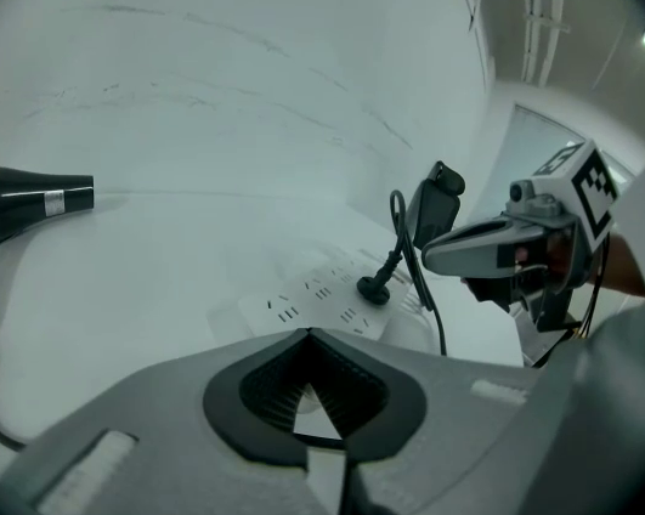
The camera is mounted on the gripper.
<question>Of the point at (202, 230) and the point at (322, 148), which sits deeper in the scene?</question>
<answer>The point at (322, 148).</answer>
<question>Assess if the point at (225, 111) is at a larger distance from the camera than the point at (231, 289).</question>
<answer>Yes.</answer>
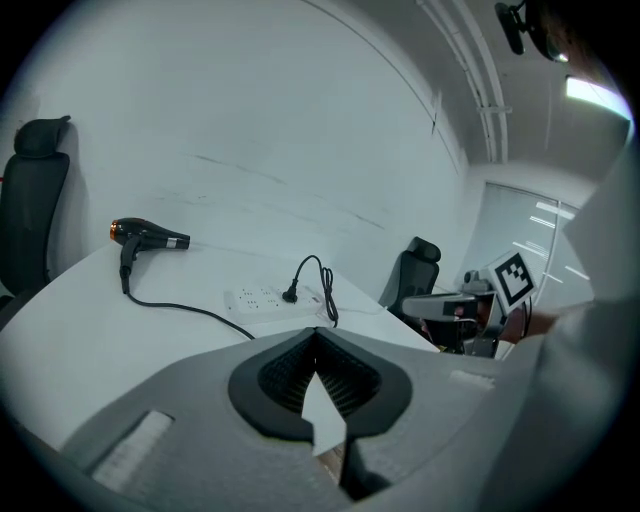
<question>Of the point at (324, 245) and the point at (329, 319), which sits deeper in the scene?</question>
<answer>The point at (324, 245).</answer>
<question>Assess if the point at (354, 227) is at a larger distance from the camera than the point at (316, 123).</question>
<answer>Yes.</answer>
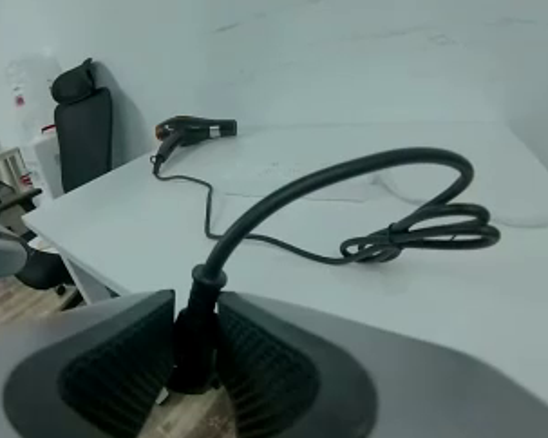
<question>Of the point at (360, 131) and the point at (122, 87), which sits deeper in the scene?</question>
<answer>The point at (122, 87).</answer>
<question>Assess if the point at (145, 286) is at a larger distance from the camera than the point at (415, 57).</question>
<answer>No.</answer>
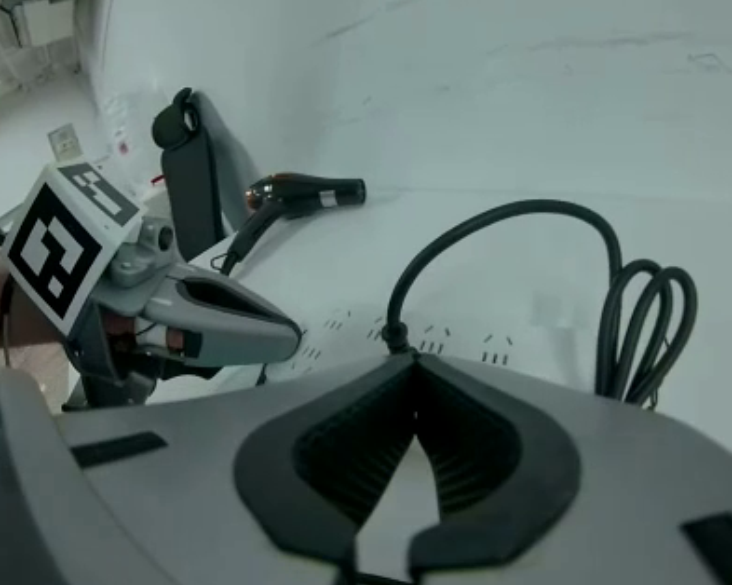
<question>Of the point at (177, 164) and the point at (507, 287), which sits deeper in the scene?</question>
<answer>The point at (177, 164).</answer>
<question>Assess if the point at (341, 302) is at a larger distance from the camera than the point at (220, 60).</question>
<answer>No.</answer>
